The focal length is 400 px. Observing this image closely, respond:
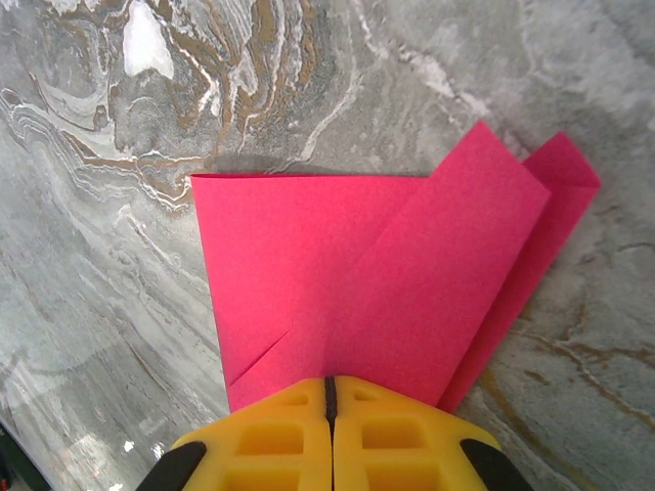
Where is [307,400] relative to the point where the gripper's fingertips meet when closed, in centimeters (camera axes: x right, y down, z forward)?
(-0.5, -0.5, -1.4)

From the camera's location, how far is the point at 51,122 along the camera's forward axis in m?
0.14

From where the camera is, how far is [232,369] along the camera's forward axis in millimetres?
113

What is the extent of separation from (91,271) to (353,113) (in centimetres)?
13.3

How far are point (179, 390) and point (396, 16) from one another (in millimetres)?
133

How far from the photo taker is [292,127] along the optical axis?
3.18 inches

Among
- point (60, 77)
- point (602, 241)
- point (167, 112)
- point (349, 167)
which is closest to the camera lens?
point (602, 241)

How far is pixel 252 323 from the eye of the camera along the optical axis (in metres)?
0.10

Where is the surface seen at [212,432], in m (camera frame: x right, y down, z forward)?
(-0.020, 0.031, 0.067)

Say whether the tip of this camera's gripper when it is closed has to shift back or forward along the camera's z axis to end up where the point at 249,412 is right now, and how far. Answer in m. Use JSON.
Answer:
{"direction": "back", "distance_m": 0.020}

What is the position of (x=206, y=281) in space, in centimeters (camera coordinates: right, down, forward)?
(-3.5, 1.0, 11.3)

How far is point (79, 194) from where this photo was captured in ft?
0.47

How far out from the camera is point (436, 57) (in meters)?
0.06

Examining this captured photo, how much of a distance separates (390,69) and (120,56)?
3.21 inches

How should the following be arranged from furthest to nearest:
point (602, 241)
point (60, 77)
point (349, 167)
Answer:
point (60, 77), point (349, 167), point (602, 241)

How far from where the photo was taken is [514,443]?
2.83 inches

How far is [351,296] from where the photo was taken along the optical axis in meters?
0.08

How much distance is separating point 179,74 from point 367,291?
0.07 meters

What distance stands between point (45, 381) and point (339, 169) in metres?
0.26

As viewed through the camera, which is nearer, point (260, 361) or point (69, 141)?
point (260, 361)

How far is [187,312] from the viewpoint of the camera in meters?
0.12

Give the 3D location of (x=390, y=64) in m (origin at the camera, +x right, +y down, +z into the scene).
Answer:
(0.010, -0.030, 0.066)

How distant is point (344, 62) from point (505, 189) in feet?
0.12

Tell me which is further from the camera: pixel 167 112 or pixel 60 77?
pixel 60 77

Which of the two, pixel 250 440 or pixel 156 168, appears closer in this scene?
pixel 250 440

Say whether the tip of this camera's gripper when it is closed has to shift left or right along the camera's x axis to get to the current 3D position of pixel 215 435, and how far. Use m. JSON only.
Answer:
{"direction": "left", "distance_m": 0.020}

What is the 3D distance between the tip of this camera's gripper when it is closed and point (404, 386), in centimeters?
2.0
